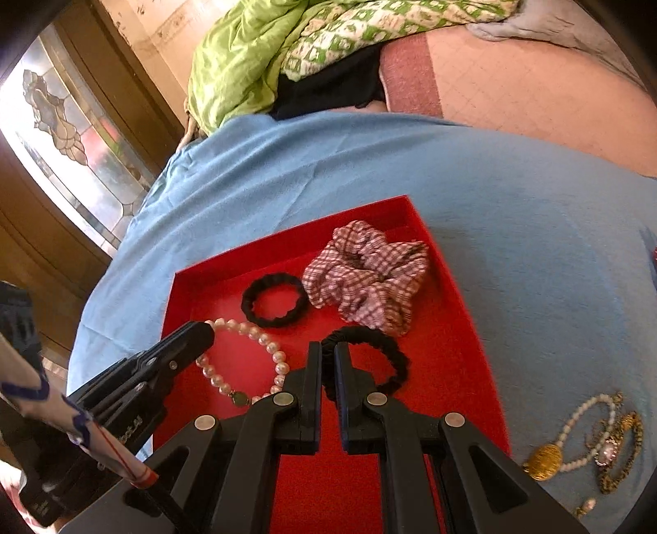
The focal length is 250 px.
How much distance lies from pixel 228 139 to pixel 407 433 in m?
0.560

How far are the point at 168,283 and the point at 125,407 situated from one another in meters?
0.245

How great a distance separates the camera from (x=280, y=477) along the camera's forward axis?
0.134 meters

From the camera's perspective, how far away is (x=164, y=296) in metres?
0.272

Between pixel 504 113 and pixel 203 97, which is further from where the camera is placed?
pixel 203 97

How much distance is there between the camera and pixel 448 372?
0.142 meters

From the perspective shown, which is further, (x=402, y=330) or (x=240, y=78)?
(x=240, y=78)

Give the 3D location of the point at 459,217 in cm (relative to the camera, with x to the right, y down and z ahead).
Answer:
(12.7, -6.1, 20.6)

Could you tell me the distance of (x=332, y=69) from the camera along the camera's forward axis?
1.165 ft

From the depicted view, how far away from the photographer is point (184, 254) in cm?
29.6

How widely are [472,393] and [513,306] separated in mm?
73

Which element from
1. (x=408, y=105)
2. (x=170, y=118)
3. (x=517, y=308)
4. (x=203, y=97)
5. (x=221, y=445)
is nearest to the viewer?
(x=221, y=445)

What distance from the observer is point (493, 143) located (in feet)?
0.836

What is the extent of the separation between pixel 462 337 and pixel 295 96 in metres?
0.528

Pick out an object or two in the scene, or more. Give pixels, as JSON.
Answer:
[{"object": "black hair band", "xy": [366, 357]}, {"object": "pearl bracelet", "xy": [246, 362]}]

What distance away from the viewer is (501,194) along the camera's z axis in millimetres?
204

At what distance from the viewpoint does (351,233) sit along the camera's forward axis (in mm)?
190

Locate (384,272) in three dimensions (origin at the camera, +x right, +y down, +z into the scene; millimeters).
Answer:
(41, -8, 169)
